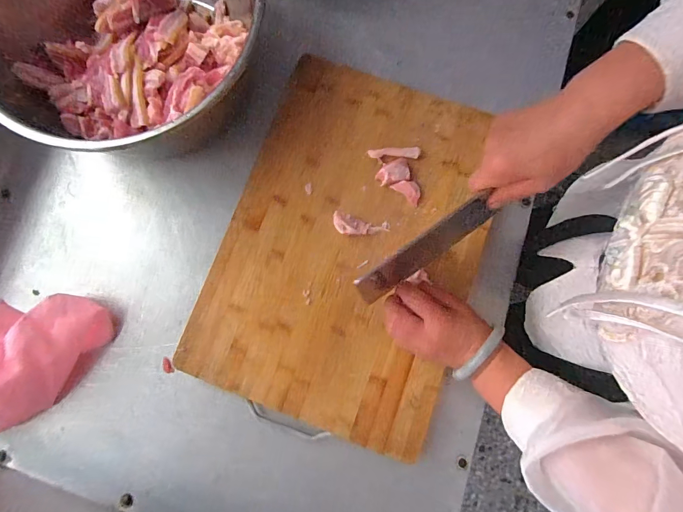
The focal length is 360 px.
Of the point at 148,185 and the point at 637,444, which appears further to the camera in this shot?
the point at 148,185

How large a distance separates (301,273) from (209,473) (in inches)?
10.40

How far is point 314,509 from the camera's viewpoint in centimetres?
45.0

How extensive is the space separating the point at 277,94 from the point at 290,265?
0.775 feet

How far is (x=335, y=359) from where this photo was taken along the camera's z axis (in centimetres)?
44.1

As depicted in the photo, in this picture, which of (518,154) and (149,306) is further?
(149,306)

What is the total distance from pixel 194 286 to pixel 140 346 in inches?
3.87

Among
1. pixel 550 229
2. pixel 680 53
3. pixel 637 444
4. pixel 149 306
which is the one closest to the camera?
pixel 680 53

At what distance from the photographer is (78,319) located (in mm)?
435

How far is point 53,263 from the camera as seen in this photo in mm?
475

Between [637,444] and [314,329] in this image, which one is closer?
[637,444]

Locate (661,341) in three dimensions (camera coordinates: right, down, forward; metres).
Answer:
(0.158, 0.042, 0.184)

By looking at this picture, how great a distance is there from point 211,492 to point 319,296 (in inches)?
10.49

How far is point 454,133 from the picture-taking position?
0.475 meters

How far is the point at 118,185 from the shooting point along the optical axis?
478 mm

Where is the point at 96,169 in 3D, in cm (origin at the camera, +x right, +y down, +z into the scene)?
(-32.8, -11.7, 47.8)

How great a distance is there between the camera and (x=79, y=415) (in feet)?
1.494

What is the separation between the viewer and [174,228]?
482 mm

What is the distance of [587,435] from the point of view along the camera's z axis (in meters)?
0.303

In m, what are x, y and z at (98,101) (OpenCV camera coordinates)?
(-0.294, -0.187, 0.428)

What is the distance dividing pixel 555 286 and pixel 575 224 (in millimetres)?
70

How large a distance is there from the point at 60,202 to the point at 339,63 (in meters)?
0.425

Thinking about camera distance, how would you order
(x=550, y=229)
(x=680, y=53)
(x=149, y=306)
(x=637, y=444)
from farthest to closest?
(x=149, y=306), (x=550, y=229), (x=637, y=444), (x=680, y=53)
